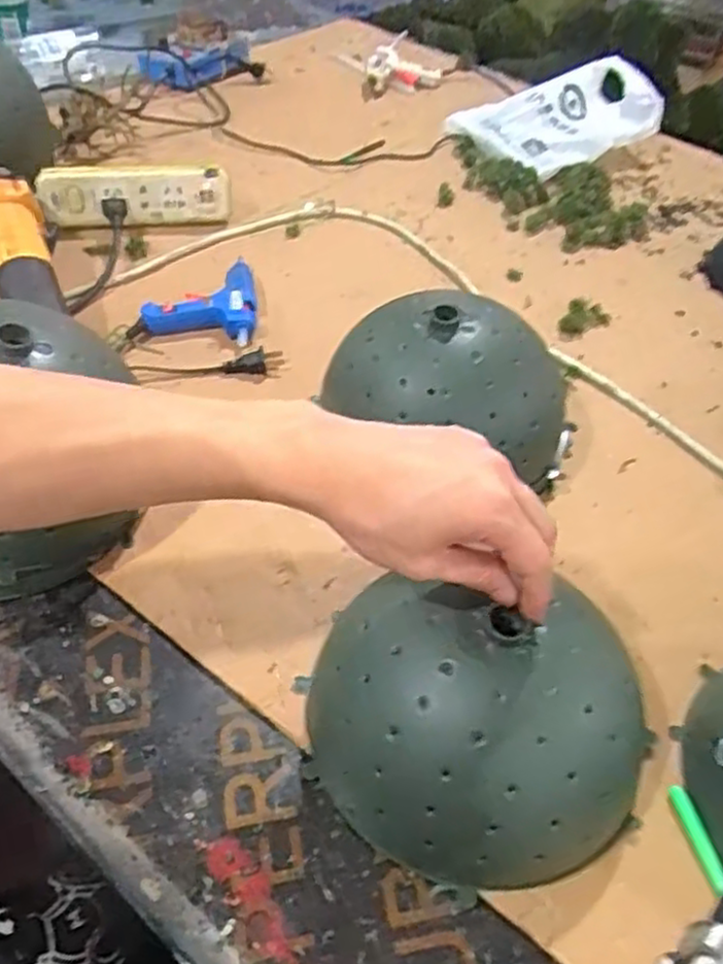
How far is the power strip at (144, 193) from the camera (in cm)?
82.8
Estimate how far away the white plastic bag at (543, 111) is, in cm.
104.9
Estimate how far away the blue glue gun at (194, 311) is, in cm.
74.5
